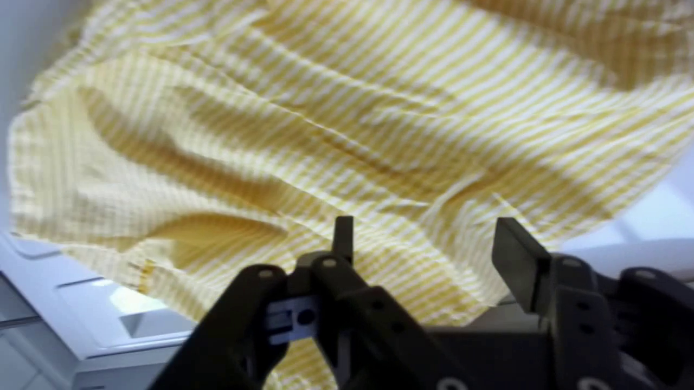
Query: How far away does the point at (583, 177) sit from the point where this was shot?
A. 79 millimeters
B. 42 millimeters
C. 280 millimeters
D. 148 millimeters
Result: C
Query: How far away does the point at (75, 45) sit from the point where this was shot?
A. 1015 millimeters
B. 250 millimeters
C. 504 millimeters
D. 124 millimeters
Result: B
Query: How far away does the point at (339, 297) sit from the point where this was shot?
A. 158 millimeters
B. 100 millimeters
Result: B
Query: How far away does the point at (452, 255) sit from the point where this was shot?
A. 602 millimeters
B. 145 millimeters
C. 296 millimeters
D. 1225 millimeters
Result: C
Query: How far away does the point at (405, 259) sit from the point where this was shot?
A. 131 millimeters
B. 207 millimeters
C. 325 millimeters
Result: C
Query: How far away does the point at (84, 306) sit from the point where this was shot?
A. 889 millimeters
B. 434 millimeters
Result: B
